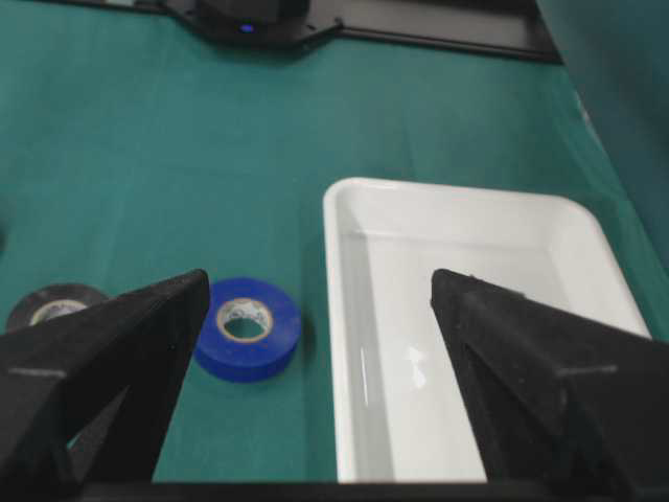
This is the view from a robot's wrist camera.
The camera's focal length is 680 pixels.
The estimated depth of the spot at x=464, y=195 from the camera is 52.7 cm.
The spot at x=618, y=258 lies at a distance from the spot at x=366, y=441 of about 29.7 cm.
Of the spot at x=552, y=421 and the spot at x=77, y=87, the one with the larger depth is the spot at x=77, y=87.
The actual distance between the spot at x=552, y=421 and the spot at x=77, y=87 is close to 60.4 cm.
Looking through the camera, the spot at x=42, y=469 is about 8.2 cm away.
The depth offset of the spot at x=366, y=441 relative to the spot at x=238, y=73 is -25.8 cm.
